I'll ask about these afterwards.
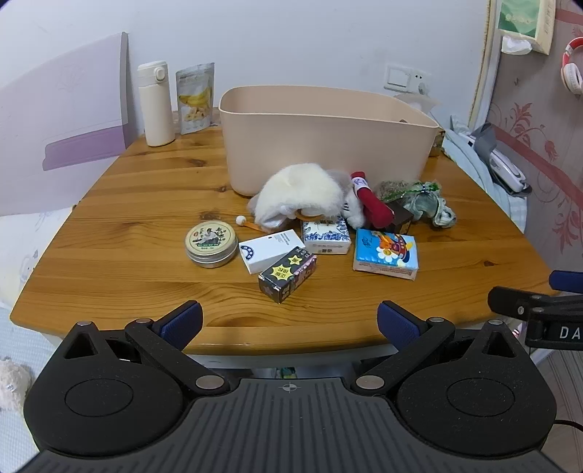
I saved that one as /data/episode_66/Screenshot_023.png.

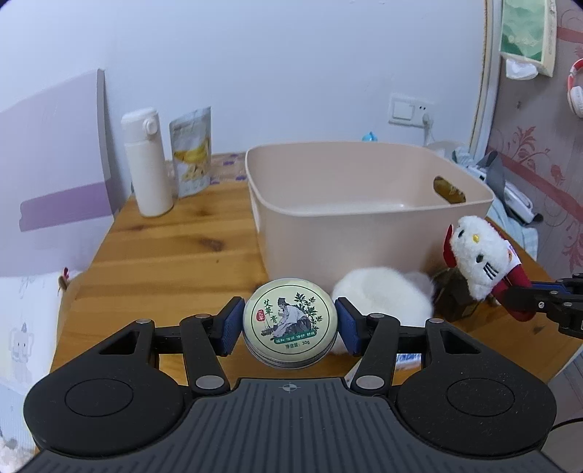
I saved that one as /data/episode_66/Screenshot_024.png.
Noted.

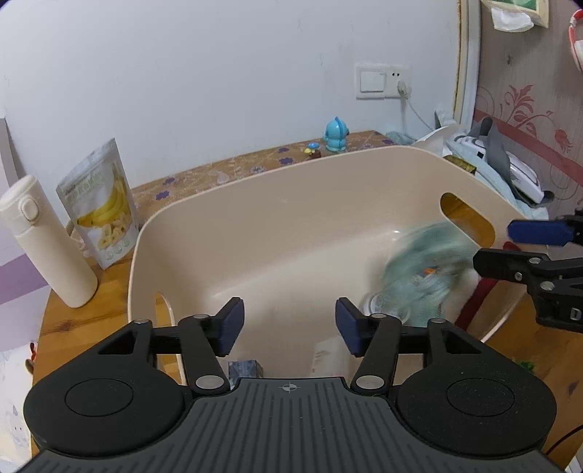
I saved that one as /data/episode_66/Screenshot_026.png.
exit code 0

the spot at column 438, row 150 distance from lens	34.1 centimeters
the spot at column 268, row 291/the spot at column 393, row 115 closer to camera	The spot at column 268, row 291
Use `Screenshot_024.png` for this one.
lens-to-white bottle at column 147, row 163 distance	37.5 centimeters
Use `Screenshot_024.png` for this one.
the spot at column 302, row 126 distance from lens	69.8 centimeters
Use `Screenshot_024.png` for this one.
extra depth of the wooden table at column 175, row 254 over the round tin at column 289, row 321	22.5 centimeters
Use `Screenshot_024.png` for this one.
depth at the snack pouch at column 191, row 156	46.5 centimeters
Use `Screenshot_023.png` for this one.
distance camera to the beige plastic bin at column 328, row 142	29.8 centimeters
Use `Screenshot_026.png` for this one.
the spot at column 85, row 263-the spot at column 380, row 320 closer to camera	The spot at column 380, row 320
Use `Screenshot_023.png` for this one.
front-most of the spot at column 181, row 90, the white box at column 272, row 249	The white box at column 272, row 249
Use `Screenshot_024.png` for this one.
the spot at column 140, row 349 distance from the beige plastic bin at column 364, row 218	19.0 centimeters
